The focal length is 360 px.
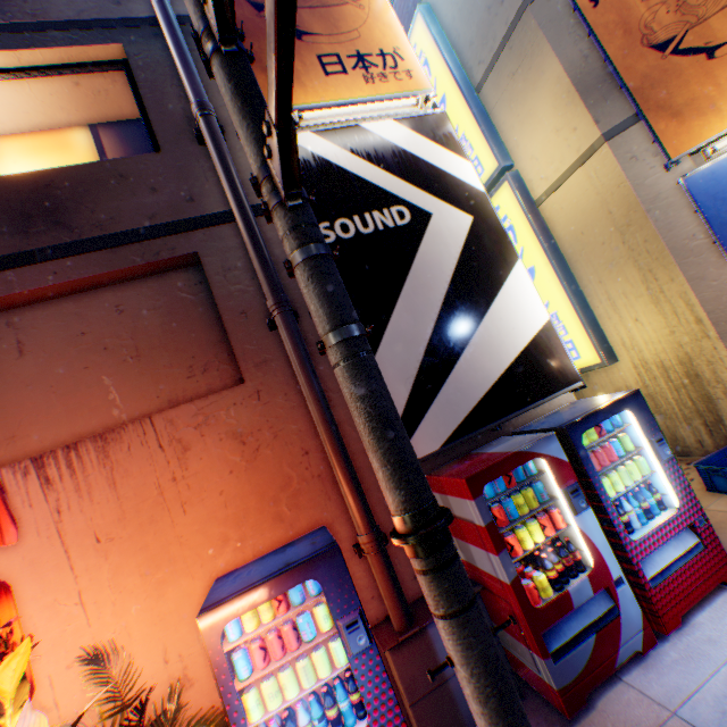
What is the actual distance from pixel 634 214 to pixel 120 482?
27.1ft

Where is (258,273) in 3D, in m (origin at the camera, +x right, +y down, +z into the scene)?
(-1.14, -0.98, 3.93)

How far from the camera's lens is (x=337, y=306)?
5.49 feet

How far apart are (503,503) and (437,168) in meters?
4.31

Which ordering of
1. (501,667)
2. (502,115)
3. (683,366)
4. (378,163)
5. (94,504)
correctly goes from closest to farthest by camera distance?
(501,667)
(94,504)
(378,163)
(683,366)
(502,115)

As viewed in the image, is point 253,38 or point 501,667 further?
point 253,38

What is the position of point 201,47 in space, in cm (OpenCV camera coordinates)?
(-89, -173, 199)

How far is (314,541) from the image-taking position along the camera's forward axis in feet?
10.7

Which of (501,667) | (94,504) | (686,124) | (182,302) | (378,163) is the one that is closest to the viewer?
(501,667)

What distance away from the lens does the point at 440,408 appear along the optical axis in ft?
13.6

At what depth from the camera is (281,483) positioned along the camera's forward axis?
375cm

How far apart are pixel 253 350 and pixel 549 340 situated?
369 cm

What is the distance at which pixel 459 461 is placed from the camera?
4.01m

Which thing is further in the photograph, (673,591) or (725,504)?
(725,504)

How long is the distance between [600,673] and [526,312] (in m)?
3.69

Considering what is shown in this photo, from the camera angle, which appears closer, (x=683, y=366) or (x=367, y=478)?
(x=367, y=478)

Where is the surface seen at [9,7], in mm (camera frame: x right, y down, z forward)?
(-4247, -4275, 4363)

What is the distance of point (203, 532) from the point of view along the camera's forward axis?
11.4 ft

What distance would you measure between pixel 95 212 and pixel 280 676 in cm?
479

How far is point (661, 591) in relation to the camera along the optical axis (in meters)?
3.44

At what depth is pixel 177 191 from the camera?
427cm

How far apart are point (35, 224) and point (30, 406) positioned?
1.90m

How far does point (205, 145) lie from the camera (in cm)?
449
